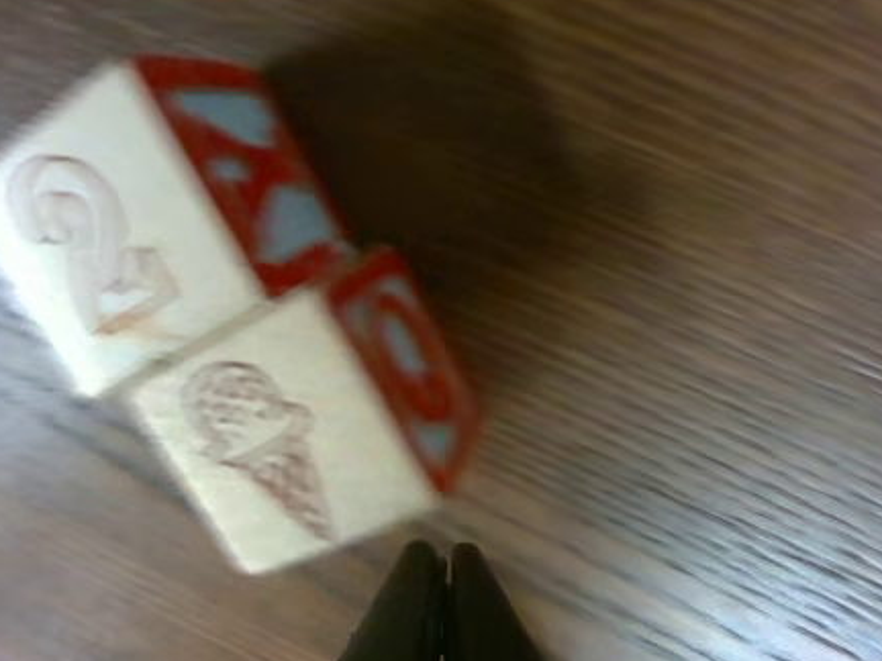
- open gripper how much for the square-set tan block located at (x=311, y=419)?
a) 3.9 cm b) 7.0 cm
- a) 3.9 cm
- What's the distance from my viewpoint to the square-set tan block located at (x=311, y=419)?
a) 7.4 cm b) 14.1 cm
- a) 7.4 cm
